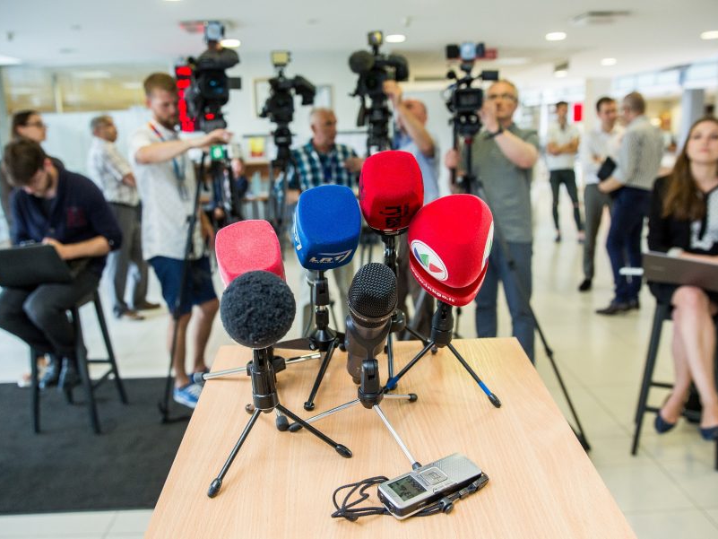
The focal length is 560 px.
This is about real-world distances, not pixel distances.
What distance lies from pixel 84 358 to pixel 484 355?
1.98m

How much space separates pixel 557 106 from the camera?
6319mm

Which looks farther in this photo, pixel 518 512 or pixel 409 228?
pixel 409 228

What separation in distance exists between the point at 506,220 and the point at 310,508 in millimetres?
1812

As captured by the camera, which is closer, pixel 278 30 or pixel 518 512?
pixel 518 512

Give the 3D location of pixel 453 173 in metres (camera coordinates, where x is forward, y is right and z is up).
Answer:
(2.45, 0.41, 0.42)

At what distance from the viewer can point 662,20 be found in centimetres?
624

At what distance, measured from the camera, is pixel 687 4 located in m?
5.41

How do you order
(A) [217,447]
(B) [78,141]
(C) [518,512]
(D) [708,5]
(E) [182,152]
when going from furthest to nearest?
1. (B) [78,141]
2. (D) [708,5]
3. (E) [182,152]
4. (A) [217,447]
5. (C) [518,512]

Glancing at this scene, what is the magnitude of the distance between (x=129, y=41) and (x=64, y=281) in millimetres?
5187

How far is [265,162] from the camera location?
284 inches

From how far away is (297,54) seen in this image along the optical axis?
25.9 feet

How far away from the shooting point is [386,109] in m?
2.45

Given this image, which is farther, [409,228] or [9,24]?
[9,24]

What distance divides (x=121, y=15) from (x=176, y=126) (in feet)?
11.1

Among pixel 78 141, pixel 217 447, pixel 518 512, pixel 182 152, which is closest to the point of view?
pixel 518 512

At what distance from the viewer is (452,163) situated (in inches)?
93.3

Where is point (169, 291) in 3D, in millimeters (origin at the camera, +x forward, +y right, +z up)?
(2554, -855, -97)

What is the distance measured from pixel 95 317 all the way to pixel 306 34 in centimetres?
412

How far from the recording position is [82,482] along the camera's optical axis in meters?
2.15

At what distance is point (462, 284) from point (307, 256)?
11.6 inches

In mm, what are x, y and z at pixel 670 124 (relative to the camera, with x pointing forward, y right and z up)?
(16211, 9129, 4261)

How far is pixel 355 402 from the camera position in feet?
3.68
